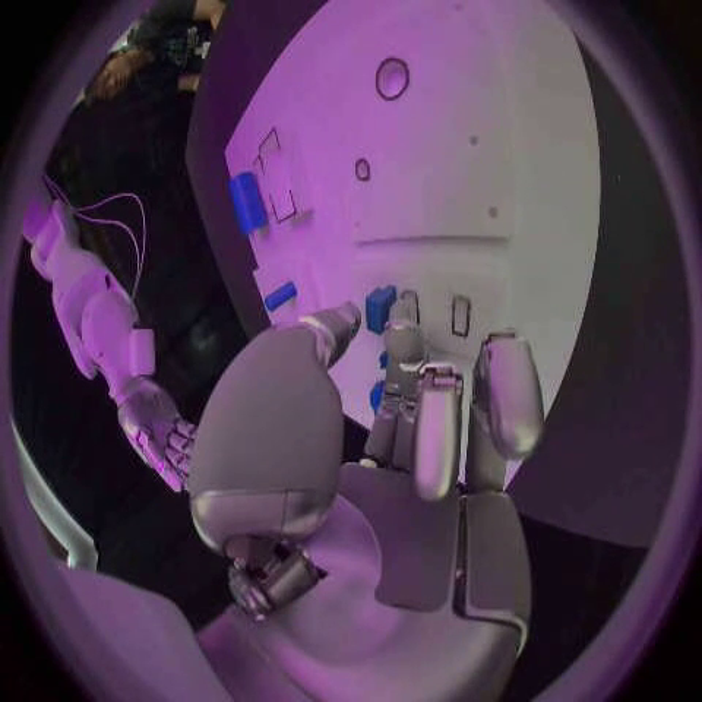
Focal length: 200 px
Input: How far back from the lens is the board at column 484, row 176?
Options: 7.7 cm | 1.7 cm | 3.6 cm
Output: 7.7 cm
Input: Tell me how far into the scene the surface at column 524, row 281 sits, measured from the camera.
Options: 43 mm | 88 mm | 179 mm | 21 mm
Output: 88 mm
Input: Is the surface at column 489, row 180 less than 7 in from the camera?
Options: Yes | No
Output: Yes
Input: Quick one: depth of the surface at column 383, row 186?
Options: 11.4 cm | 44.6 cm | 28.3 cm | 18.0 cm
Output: 11.4 cm
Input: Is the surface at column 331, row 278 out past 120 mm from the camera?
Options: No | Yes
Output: Yes
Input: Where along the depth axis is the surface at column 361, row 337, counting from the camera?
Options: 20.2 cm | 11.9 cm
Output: 20.2 cm
